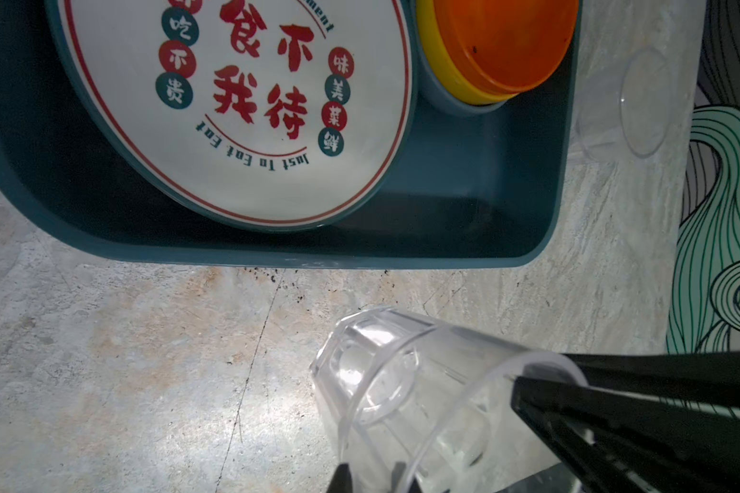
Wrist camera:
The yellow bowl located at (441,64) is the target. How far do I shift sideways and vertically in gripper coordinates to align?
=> Right: 5.2 centimetres, then up: 12.1 centimetres.
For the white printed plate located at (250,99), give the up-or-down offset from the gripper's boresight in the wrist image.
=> Up: 9.9 centimetres.
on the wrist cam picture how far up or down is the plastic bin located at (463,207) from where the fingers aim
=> Up: 1.8 centimetres.
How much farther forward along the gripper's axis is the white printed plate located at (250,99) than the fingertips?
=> 17.0 centimetres.
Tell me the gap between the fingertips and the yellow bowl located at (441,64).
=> 24.0 centimetres.
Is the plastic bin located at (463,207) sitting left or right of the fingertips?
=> Right.
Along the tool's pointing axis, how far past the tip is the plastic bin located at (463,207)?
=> 25.4 centimetres.
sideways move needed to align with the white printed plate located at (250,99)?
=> Left: 7.2 centimetres.
